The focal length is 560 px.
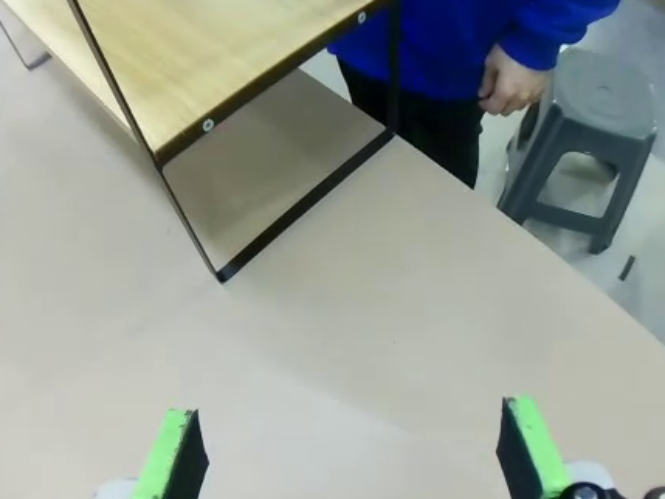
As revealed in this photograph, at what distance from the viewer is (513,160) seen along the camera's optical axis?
1391 millimetres

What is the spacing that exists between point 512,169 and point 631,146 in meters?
0.361

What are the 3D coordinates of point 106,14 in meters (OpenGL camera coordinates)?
(-0.168, 0.176, -0.368)

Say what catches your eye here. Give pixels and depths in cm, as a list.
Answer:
- grey stool (591, 134): 107.2 cm

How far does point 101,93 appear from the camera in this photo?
0.324m

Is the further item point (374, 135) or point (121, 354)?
point (374, 135)

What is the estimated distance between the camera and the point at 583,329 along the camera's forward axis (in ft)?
1.323

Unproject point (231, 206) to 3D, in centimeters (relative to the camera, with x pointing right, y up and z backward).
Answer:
(-8.6, 3.7, -47.2)

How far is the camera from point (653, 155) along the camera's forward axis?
145.8cm

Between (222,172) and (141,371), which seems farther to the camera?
(222,172)

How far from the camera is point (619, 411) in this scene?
0.370 m

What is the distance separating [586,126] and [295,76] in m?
0.777

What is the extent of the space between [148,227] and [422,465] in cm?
29.9

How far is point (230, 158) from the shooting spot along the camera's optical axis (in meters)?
0.498

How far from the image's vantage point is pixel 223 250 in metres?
0.453

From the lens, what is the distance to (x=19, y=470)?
0.371m

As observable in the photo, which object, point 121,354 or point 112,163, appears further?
point 112,163

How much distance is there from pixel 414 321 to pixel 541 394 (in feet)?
0.364
